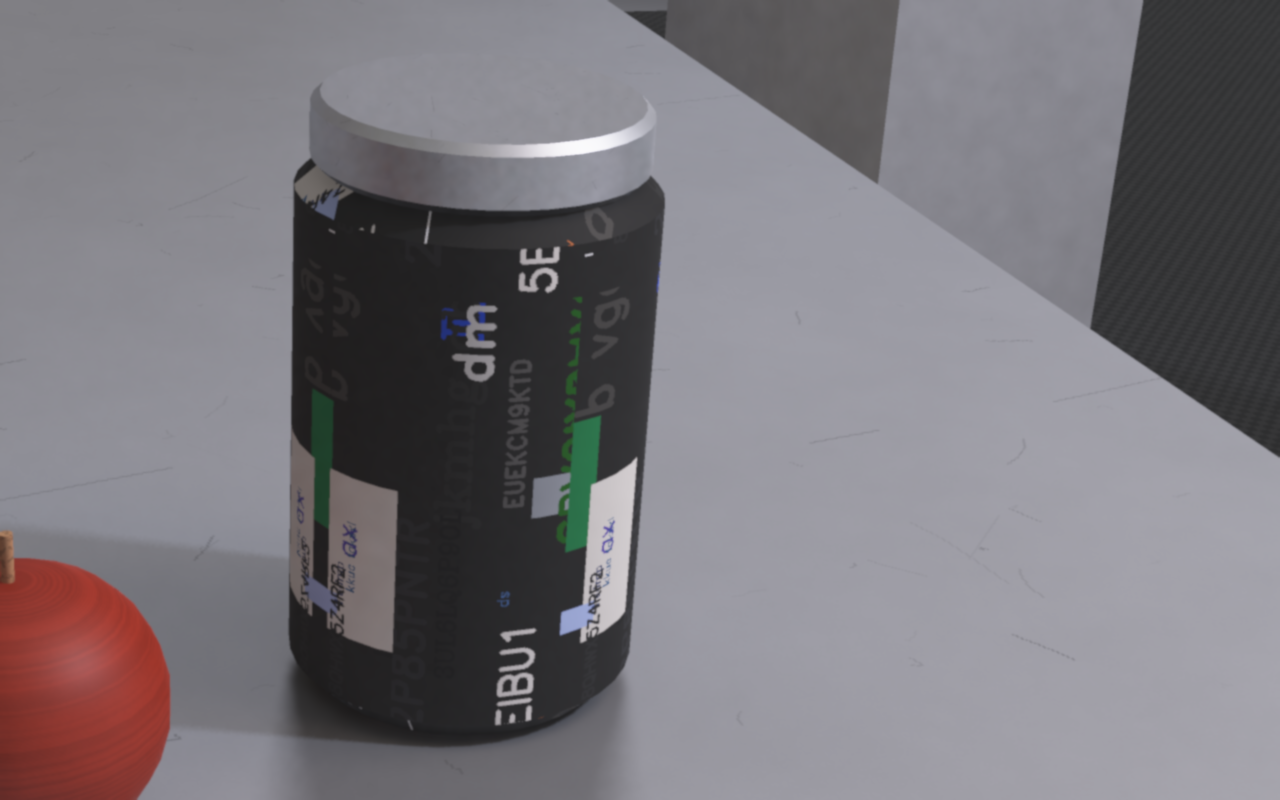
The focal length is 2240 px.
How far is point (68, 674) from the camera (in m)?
0.418
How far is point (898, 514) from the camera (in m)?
0.615
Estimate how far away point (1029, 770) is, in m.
0.499
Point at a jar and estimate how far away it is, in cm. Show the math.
Position in the image: (470, 386)
Opposite edges: (449, 733), (487, 54)
Span in the image = √((487 − 449)² + (733 − 54)²) = 680 px
Real span ≈ 15.0 cm
Distance from the camera = focal length × real span / span in the image = 2240 × 15.0 / 680 = 49.4 cm
